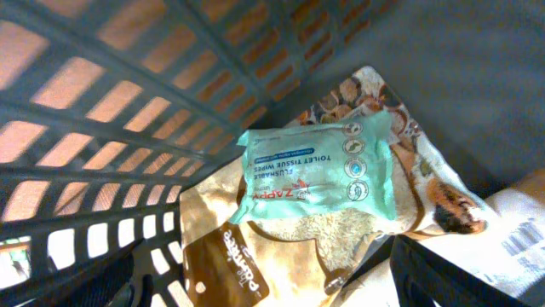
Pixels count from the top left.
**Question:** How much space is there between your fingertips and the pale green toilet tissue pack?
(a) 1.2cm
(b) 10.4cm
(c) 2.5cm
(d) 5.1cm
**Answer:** (b)

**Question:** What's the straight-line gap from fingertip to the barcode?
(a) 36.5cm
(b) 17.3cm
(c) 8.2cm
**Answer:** (b)

